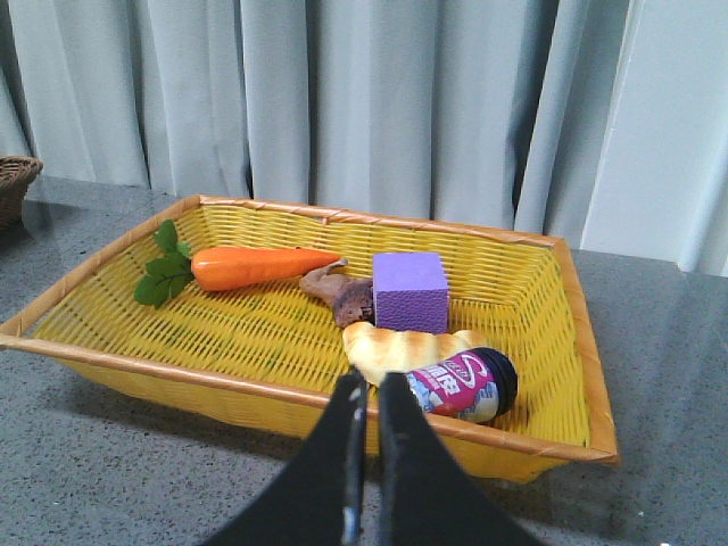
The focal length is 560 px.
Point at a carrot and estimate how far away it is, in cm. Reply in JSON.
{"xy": [221, 267], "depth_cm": 51.4}
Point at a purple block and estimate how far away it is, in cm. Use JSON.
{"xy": [411, 281], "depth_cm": 45.4}
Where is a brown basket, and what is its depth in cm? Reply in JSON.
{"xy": [18, 170], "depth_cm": 66.2}
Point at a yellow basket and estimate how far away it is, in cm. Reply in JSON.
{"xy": [248, 357], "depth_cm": 44.8}
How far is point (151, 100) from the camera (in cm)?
74.5
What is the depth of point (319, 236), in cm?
57.1
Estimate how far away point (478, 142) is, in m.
0.672
